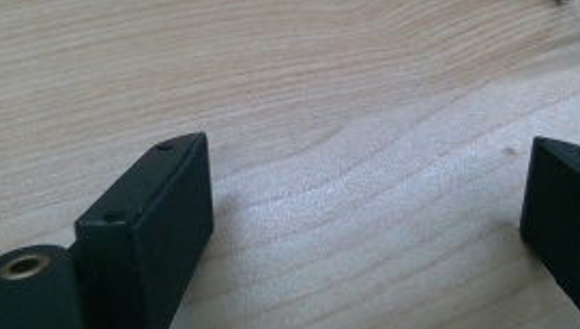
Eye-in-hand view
**From where the camera sits, does the point at (84, 259) lie nearer than the point at (450, 226)? Answer yes or no.**
yes

**From where this photo was taken, how far away is the point at (147, 289), in inches? Digits only.**
2.7

**Estimate how far from the lens the point at (149, 13) is. Report lengths in inches. Digits only.**
5.4

**The point at (533, 192) closer than 6.5in to the lens? Answer yes or no.**
yes

**More than 10in between the camera and the point at (497, 84)? Answer yes or no.**
no

**what is distance of the point at (13, 95) to the camera
Report lengths in inches. Digits only.**
4.9

**Using depth, how far is the point at (84, 259) from the point at (147, 289), in inches? Digits only.**
0.4

